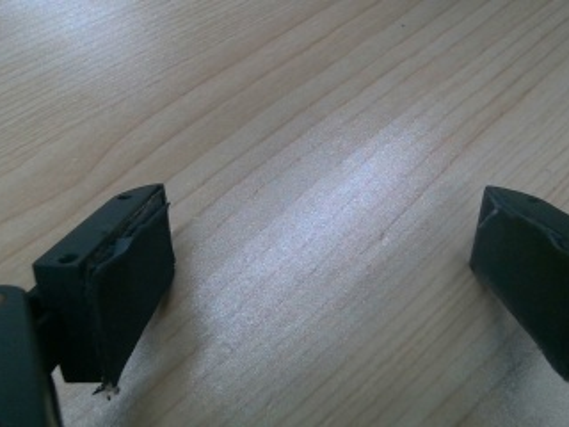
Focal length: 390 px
Of the two, pixel 470,308 and pixel 555,127, the one nearest the camera is pixel 470,308.
The photo places pixel 388,344 at a depth of 3.8 in.
Pixel 139,374 lies at roughly 3.7 in from the camera.
The distance between the lens and pixel 27,273 is 4.1 in.
Pixel 555,397 has a depth from the camera of 3.5 in.
Straight-line distance, pixel 191,315 to pixel 388,344: 2.0 in.
The range from the camera to pixel 191,315 is 3.9 in.
The 3D distance between pixel 555,127 and pixel 139,374 comes to 5.7 in.
